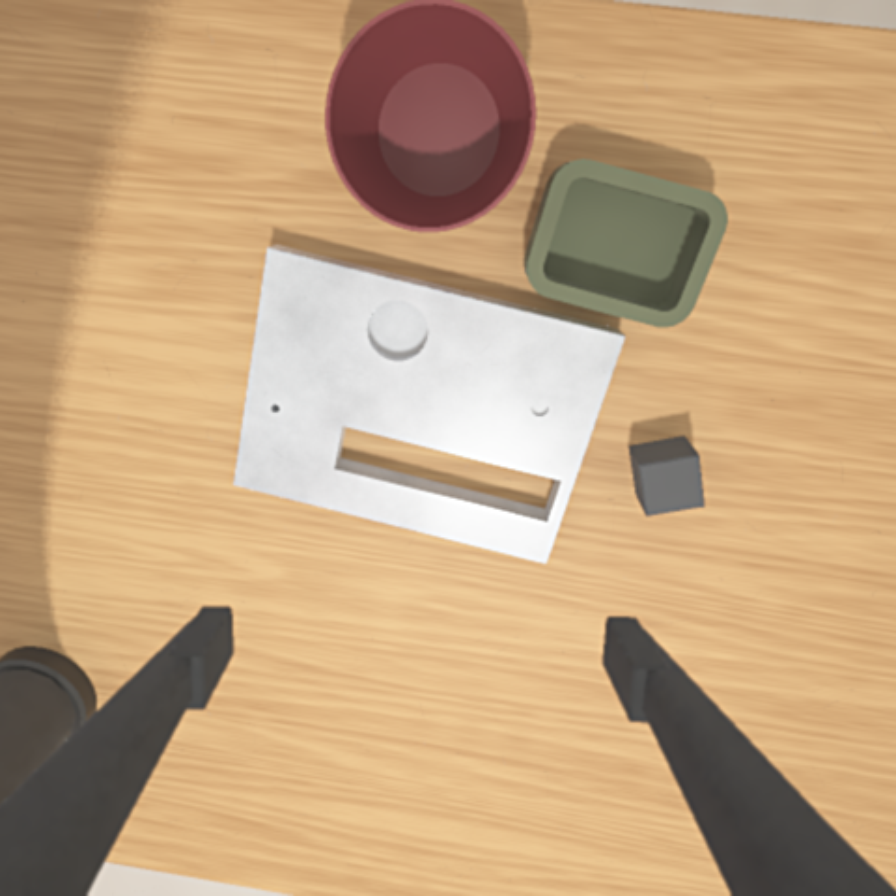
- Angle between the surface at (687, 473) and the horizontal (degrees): 0 deg
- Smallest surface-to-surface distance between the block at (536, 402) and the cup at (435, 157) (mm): 39 millimeters
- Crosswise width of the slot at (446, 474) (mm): 31 millimeters
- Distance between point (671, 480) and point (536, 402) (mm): 93 millimeters
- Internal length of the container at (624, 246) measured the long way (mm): 77 millimeters
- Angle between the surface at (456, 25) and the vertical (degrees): 8 deg
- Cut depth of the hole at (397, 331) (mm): 9 millimeters
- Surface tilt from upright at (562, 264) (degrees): 90 deg
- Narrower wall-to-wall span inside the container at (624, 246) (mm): 55 millimeters
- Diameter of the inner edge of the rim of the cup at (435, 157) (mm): 95 millimeters
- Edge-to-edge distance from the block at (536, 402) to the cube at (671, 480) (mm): 29 millimeters
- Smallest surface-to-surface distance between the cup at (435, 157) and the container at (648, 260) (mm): 22 millimeters
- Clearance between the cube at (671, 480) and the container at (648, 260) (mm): 80 millimeters
